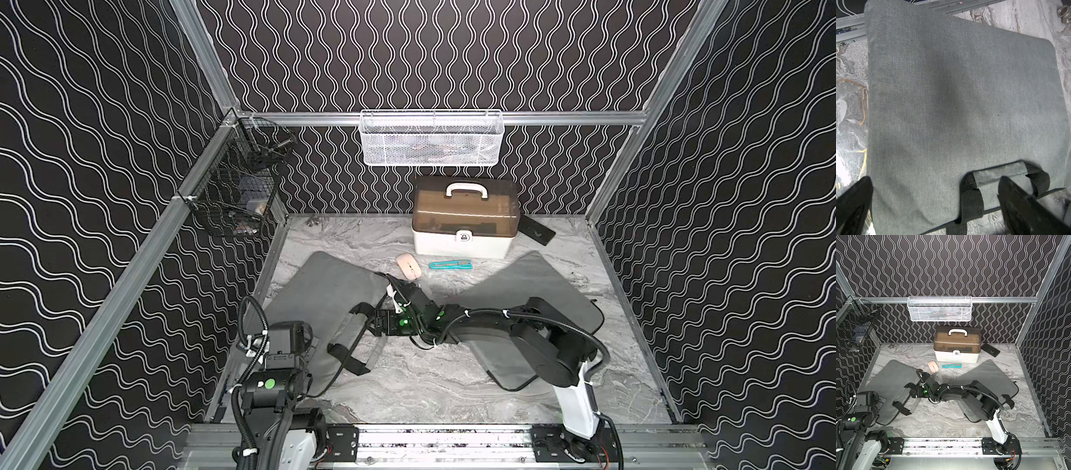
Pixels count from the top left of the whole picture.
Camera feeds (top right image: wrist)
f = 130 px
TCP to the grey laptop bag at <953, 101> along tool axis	0.12 meters.
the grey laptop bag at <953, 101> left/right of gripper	Right.
